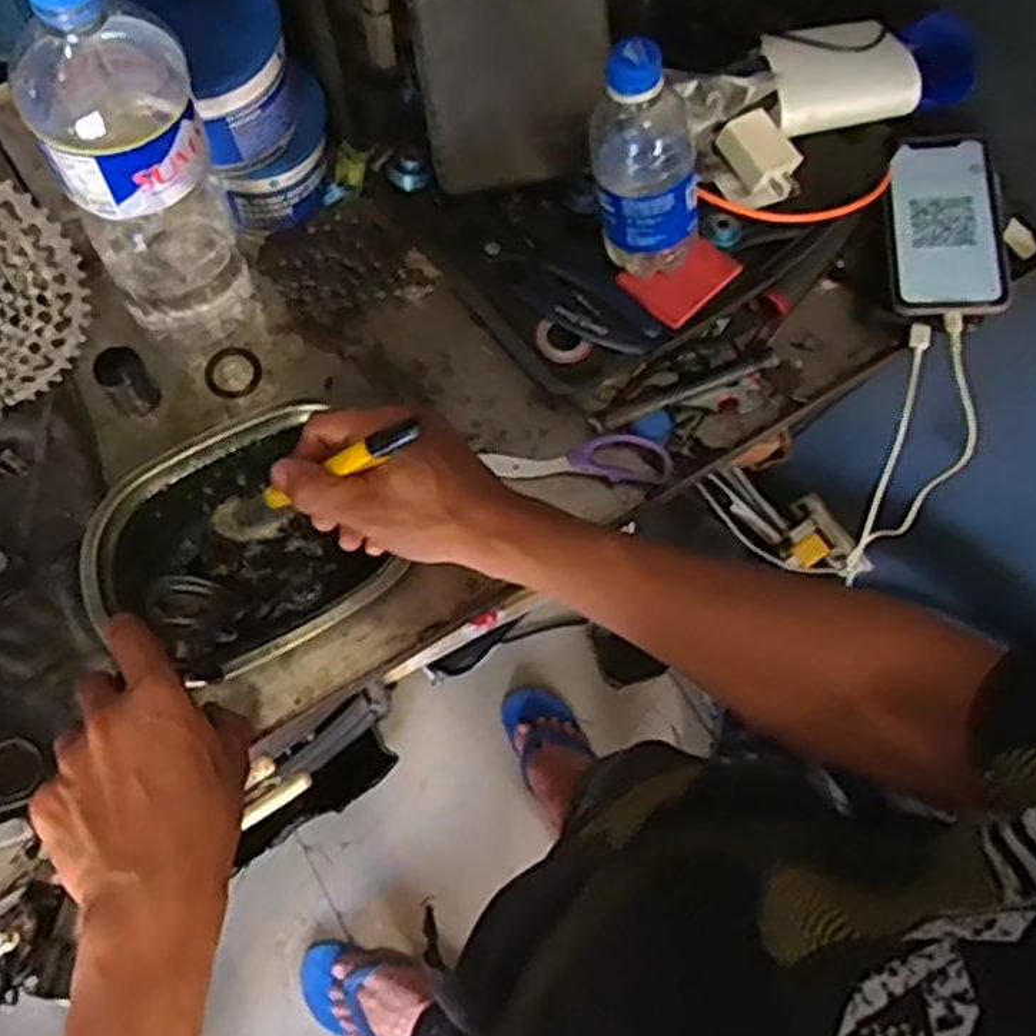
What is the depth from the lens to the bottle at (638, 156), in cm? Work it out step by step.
Opposite edges: (621, 39), (662, 270)
True size parallel to the image plane ≈ 15.0 cm
Size in pixels = sqrt((662 - 621)^2 + (270 - 39)^2) = 235 px
Focal length ≈ 910 px
Depth = focal length * true size / size in pixels = 910 * 15.0 / 235 = 58.1 cm
